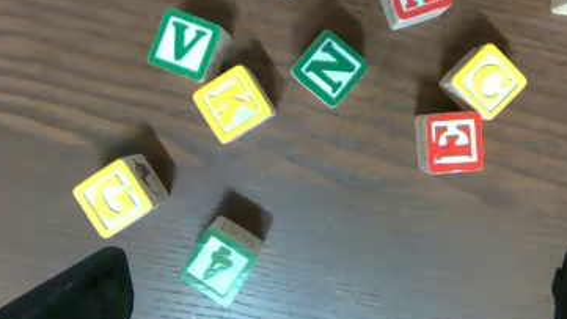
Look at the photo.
### To correct an aim that landed on the yellow cube at (233, 102) when the pale yellow-faced cube at (121, 192) was the target, which way in the image should it move, right or left?
[A] left
[B] right
A

### If the image were spun a whole turn in its own plane, would the green block at (330, 68) lie to the right or left of the yellow cube at (233, 102)?
[A] right
[B] left
A

### In a mirror-image copy of the picture, is the pale yellow-faced cube at (121, 192) farther right than the green block at (330, 68)?
[A] yes
[B] no
A

### If the image is revealed gradually from the bottom up, which of the yellow cube at (233, 102) or the pale yellow-faced cube at (121, 192) appears last?
[A] the yellow cube
[B] the pale yellow-faced cube
A

### Working up from the photo's lower edge, would the green block at (330, 68) be met later than the pale yellow-faced cube at (121, 192)?
[A] yes
[B] no
A

